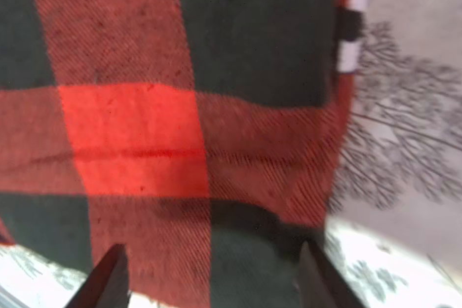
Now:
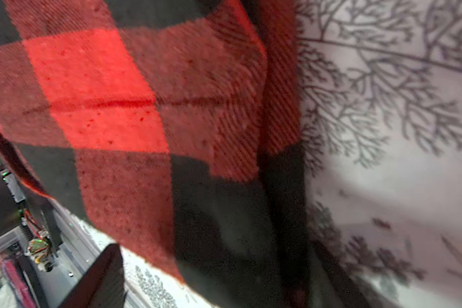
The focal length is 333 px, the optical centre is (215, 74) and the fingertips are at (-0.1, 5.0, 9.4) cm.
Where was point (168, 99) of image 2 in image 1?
[224, 154]
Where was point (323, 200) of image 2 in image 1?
[336, 233]
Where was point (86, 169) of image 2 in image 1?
[102, 216]
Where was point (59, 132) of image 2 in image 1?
[76, 180]
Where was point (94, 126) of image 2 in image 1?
[125, 173]
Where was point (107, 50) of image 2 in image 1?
[165, 104]
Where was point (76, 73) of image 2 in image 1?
[117, 123]
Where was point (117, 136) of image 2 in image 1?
[152, 183]
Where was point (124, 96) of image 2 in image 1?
[170, 147]
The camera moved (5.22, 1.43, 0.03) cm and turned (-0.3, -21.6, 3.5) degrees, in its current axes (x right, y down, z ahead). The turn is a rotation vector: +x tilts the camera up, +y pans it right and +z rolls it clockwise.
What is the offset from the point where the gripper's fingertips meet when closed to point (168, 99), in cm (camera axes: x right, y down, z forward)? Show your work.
In image 1: (224, 154)
Lens distortion: small
Without the rotation = (224, 154) rotated by (0.3, 21.6, -3.5) degrees = (363, 154)
Disparity in x = 363 - 168 = 195 px
Pixels from centre = 363 - 215 = 148 px
Depth = (focal length × move right - pixels from centre × move ahead) / disparity = (333 × 5.22 - 148 × 0.03) / 195 = (1738.26 - 4.44) / 195 = 1733.82 / 195 = 8.9 cm
Right of the camera = (x - centre x) × depth / focal length = (168 - 215) × 8.9 / 333 = -1.3 cm
Down from the camera = (y - centre y) × depth / focal length = (99 - 74) × 8.9 / 333 = 0.7 cm
From the fingertips = (right, down, depth) - fingertips = (-1.3, 0.7, 8.9) - (-0.1, 5.0, 9.4) = (-1.2, -4.3, -0.5) cm
Between the fingers? no
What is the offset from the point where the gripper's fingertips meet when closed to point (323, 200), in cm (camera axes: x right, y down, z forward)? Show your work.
In image 1: (336, 233)
Lens distortion: small
Without the rotation = (336, 233) rotated by (0.3, 21.6, -3.5) degrees = (523, 258)
Disparity in x = 523 - 323 = 200 px
Pixels from centre = 523 - 215 = 308 px
Depth = (focal length × move right - pixels from centre × move ahead) / disparity = (333 × 5.22 - 308 × 0.03) / 200 = (1738.26 - 9.24) / 200 = 1729.02 / 200 = 8.6 cm
Right of the camera ≈ 2.8 cm
Down from the camera ≈ 3.1 cm
From the fingertips = (right, down, depth) - fingertips = (2.8, 3.1, 8.6) - (-0.1, 5.0, 9.4) = (2.9, -1.9, -0.8) cm
Between the fingers? no
